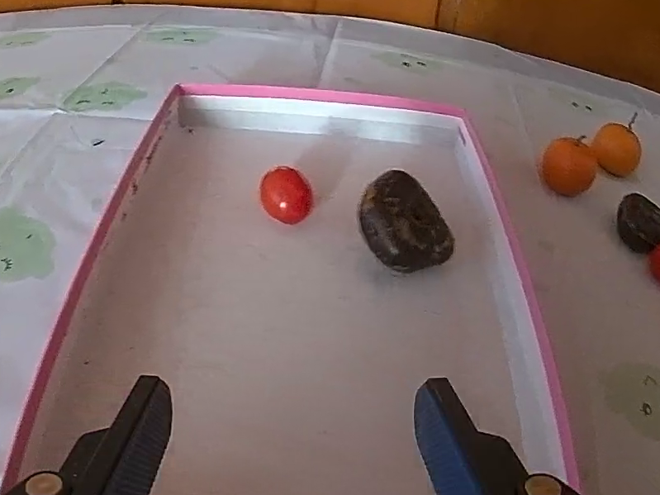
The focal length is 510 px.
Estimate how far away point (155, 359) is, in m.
0.201
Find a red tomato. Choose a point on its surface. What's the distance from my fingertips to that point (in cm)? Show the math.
Where the fingertips would meet: pixel (290, 383), depth: about 13.1 cm
Red tomato: pixel (285, 194), depth: about 24.7 cm
Forward = object depth - fingertip depth = 24.7 - 13.1 = 11.6 cm
Right of the fingertips: about -0.3 cm
Down from the fingertips: about -6.2 cm
Distance = sqrt(forward^2 + right^2 + down^2) = sqrt(11.6^2 + (-0.3)^2 + (-6.2)^2) = 13.2 cm
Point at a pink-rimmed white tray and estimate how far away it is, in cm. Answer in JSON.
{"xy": [525, 305], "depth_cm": 19.9}
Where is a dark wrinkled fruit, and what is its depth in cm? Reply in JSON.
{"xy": [405, 219], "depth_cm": 22.3}
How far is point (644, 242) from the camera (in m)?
0.263
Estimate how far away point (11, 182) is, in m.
0.286
